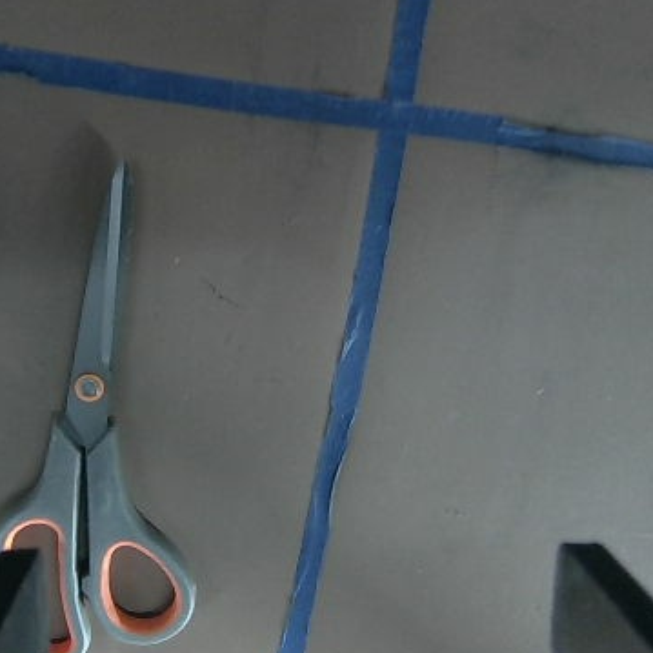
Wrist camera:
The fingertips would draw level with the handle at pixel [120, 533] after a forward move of 14.9 cm.
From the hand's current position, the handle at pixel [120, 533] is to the left.
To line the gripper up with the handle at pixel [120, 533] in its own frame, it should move 5.9 cm to the left and 6.1 cm down.
